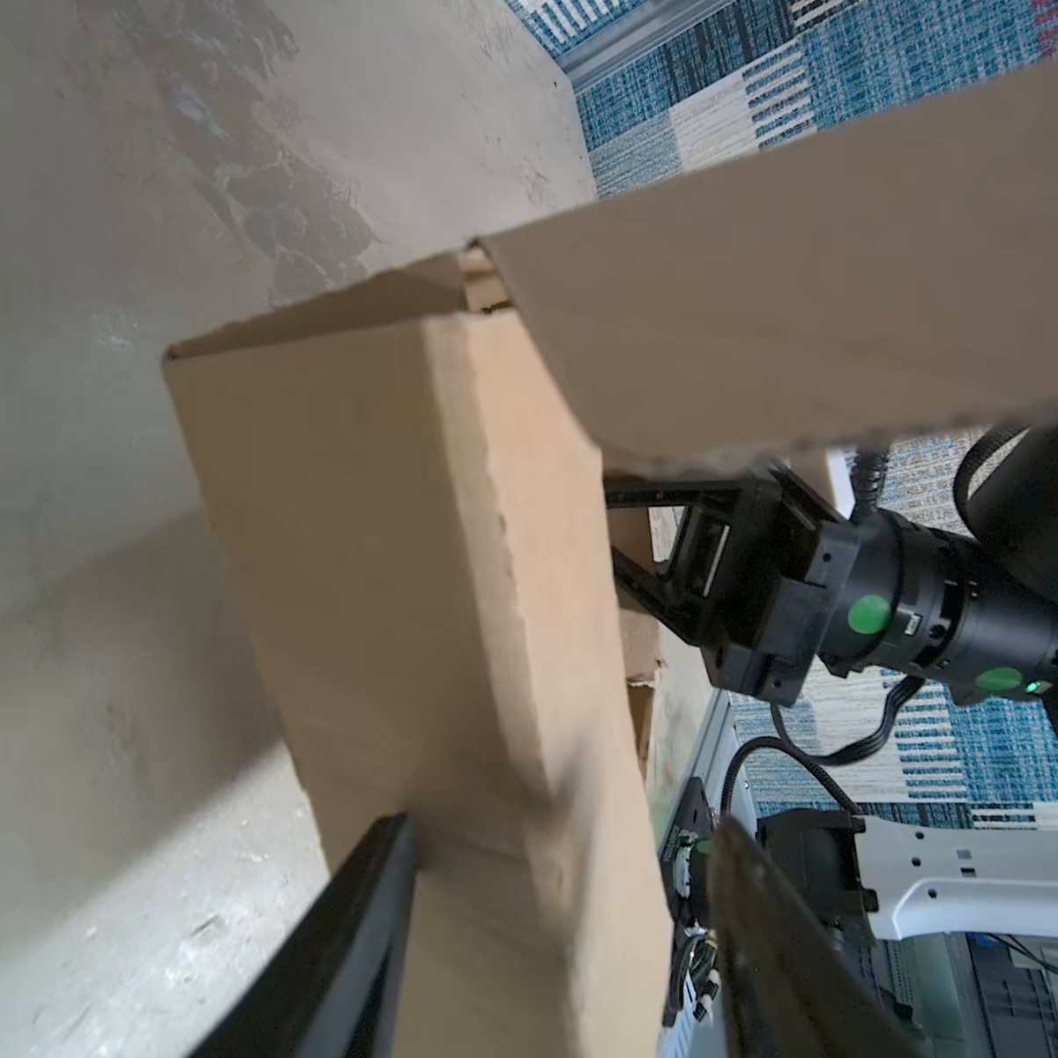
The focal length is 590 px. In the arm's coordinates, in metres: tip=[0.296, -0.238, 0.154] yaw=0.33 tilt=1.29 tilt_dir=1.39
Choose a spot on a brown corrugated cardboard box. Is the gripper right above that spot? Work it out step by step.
Brown corrugated cardboard box: pixel (741, 302)
Spot straight below the gripper: (89, 867)
Offset right in the image ~ -0.045 m (as if seen from straight overhead; perspective puts the point's pixel right of the landing spot)
Offset up in the image ~ 0.046 m
Image right, in the arm's axes = (cos(yaw), sin(yaw)) = (cos(0.33), sin(0.33)) = (0.946, 0.324)
Image up, in the arm's axes = (-sin(yaw), cos(yaw)) = (-0.324, 0.946)
Move = offset right * image right + offset up * image up = -0.045 * (0.946, 0.324) + 0.046 * (-0.324, 0.946) = (-0.057, 0.029) m
Target = tip + move = (0.296, -0.238) + (-0.057, 0.029) = (0.239, -0.209) m
Distance to move = sqrt((-0.057)**2 + 0.029**2) = 0.064 m
Lined up (within 0.02 m)? 0.064 >= 0.02, so no
